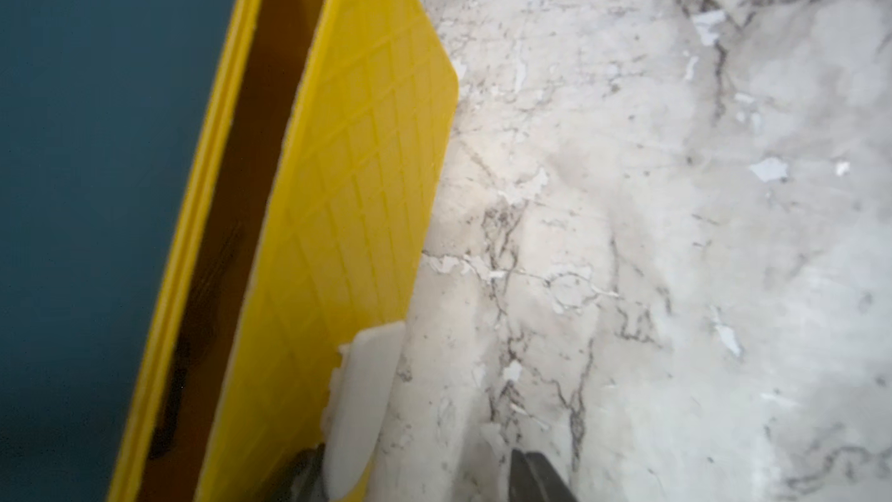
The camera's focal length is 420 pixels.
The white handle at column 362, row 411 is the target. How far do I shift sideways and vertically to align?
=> 1.3 cm to the left and 0.3 cm up
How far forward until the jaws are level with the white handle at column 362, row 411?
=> about 1.2 cm
